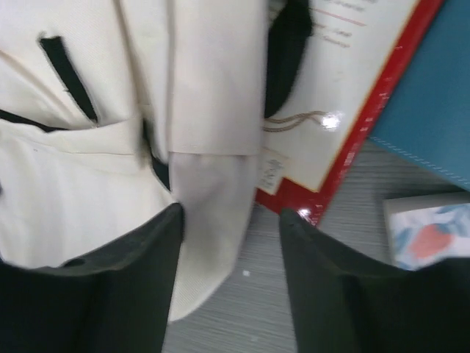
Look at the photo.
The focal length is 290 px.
**For the strap @ [53, 47], what's the left/right correction for the gripper? A rough figure will do. Spell it out.**
left: one hundred twenty-five millimetres

**With 300 millimetres more along my pointing direction, would I still be short of the strap @ [53, 47]?**
no

